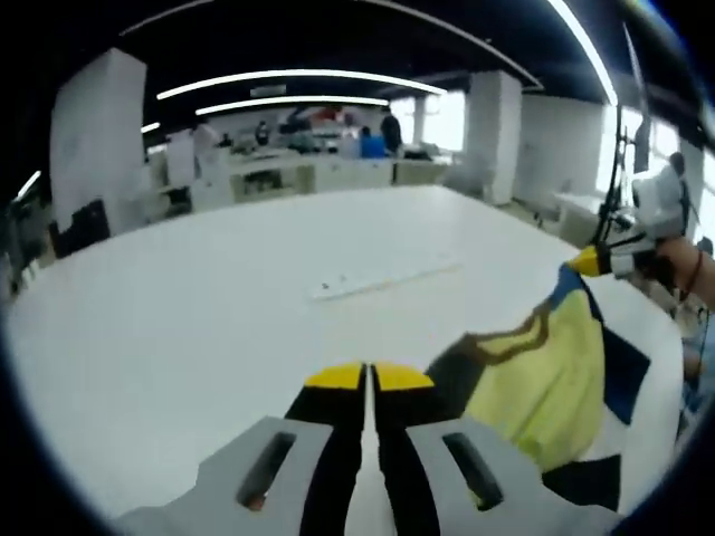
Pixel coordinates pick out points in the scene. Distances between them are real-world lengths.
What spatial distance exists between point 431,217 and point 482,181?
2.282 metres

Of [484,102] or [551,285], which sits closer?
[551,285]

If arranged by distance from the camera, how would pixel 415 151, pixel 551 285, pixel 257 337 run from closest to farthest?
1. pixel 257 337
2. pixel 551 285
3. pixel 415 151

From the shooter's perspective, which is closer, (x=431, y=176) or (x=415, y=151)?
(x=415, y=151)

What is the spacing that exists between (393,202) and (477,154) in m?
4.132

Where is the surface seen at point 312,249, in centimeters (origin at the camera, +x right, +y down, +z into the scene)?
(-10.3, -2.4, 44.5)

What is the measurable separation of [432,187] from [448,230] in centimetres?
55.5

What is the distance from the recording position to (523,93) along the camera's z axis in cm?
312.9

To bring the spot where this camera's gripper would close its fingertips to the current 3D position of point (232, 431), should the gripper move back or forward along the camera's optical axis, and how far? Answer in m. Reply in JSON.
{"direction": "forward", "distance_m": 0.020}

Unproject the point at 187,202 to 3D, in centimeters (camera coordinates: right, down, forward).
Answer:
(-265.0, -88.1, 269.6)

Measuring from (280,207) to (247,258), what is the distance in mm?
329

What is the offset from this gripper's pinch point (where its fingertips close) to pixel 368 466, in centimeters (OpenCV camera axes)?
(0.4, 10.9, 1.0)

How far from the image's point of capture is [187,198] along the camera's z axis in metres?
2.657

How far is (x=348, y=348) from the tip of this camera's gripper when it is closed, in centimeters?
13.0

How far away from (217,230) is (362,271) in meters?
0.420

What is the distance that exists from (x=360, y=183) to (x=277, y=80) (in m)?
4.353

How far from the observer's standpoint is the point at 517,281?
1.207ft

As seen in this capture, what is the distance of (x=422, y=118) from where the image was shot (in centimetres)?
497.1

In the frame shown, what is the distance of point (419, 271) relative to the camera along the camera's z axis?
1.273 feet

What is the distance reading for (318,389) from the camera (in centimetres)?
8.4

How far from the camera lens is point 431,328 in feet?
0.903

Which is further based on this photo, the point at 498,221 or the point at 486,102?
the point at 486,102

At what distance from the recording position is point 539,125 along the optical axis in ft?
10.242

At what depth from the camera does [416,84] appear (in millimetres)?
4204

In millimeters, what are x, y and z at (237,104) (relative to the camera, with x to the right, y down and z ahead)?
(-3086, -3779, 4124)

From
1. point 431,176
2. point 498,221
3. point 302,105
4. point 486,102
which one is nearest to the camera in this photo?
point 498,221

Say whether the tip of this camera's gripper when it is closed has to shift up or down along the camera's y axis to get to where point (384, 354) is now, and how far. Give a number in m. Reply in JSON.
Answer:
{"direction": "down", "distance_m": 0.048}
